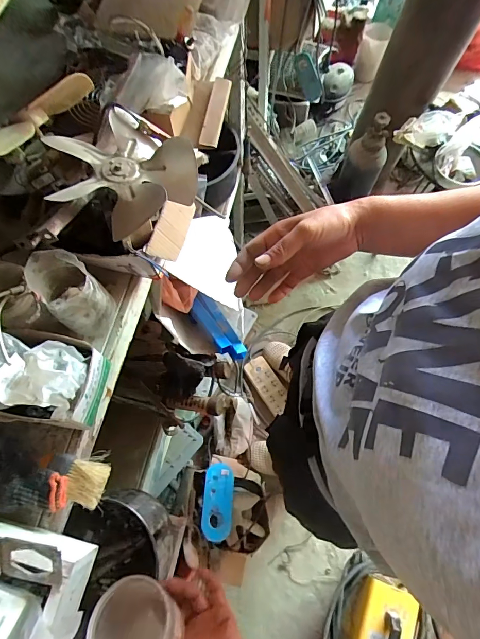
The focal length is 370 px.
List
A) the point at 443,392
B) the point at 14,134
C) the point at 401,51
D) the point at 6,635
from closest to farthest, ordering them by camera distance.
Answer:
the point at 443,392
the point at 6,635
the point at 14,134
the point at 401,51

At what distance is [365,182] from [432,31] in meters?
0.59

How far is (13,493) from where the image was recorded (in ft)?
1.24

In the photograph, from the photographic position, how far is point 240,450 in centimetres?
117.7

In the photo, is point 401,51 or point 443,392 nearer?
point 443,392

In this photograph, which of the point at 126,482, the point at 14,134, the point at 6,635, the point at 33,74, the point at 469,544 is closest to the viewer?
the point at 469,544

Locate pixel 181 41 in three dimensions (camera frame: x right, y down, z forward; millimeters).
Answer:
(-83, -392, 520)

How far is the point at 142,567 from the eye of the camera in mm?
629

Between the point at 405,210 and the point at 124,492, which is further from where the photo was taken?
the point at 124,492

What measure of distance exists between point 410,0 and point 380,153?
1.348 feet

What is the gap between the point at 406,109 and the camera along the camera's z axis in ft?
3.82

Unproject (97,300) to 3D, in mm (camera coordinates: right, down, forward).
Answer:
(-155, -20, 400)

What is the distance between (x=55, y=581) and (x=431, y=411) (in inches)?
13.37

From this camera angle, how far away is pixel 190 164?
40.8 centimetres

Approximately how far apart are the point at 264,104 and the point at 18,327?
1.18 meters

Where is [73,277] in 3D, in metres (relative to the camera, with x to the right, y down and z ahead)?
(-0.188, -0.047, 0.418)

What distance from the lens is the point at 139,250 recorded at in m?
0.42

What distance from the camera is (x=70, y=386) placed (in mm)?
339

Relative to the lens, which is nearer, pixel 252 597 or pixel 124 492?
pixel 124 492

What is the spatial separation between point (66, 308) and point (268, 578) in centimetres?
114.7

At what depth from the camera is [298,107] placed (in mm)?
1557

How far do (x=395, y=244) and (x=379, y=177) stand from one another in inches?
55.45

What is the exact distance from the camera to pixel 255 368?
1334mm
